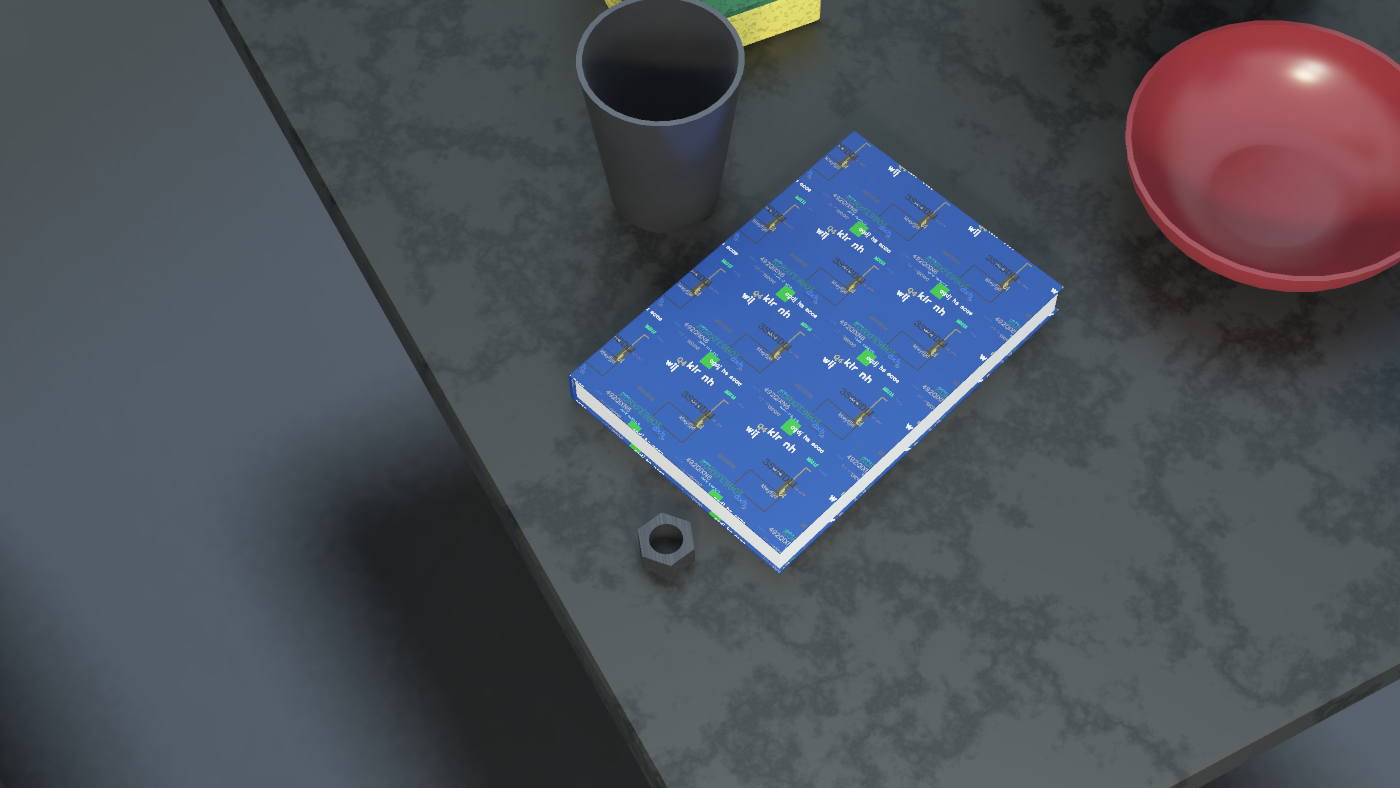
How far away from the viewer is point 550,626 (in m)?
2.003

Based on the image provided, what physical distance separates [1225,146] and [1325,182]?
0.183 feet

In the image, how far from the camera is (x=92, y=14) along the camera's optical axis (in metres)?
2.350

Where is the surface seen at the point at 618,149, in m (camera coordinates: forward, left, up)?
(1.204, 0.041, 0.123)

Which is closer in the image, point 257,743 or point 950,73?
point 950,73

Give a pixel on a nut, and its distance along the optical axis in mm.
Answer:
[662, 530], 1170 mm

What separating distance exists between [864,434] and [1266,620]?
0.697ft

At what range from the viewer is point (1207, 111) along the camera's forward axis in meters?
1.293

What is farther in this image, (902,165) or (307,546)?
(307,546)

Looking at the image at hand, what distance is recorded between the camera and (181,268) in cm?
219.3

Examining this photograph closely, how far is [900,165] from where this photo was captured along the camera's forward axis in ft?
4.148

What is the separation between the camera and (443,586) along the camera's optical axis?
6.637 ft

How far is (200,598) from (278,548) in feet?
0.254

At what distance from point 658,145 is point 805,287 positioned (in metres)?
0.108

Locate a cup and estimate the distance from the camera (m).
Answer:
(662,83), 1.260 m

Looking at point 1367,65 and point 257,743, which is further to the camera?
point 257,743

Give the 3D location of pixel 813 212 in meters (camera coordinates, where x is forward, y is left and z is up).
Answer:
(1.249, -0.059, 0.094)

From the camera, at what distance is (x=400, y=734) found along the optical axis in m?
1.954

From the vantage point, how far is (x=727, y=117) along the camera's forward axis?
1.198 meters
